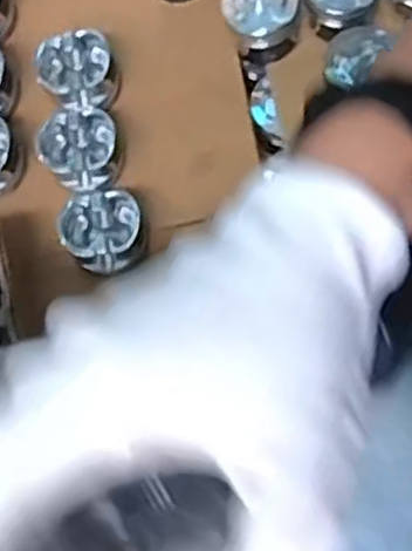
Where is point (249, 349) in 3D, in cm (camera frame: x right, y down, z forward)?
(1.1, 1.9, 19.5)

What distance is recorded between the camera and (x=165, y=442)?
7.50 inches

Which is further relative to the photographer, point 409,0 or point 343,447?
point 409,0

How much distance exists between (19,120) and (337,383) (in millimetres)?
779

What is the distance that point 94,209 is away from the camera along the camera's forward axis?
832 mm

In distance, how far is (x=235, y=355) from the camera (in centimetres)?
19.4

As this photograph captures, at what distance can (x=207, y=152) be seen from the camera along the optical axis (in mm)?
875

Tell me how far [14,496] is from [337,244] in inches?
4.29

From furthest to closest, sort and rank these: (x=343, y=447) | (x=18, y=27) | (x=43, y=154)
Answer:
1. (x=18, y=27)
2. (x=43, y=154)
3. (x=343, y=447)

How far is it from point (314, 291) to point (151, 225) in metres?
0.67

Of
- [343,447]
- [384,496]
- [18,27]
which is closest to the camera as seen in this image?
[343,447]

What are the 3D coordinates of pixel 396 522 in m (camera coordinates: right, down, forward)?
(0.118, 0.153, 0.455)

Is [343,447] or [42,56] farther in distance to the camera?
[42,56]

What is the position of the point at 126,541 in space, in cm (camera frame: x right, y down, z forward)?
(-2.4, 7.9, 22.0)

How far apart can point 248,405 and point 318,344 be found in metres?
0.03

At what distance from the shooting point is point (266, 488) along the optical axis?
17.9 cm

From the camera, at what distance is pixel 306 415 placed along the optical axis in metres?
0.19

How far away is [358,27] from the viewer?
2.788ft

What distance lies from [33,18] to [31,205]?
228 mm

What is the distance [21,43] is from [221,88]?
23.9 cm

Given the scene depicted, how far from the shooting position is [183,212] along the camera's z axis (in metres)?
0.86

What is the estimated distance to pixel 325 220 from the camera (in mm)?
214
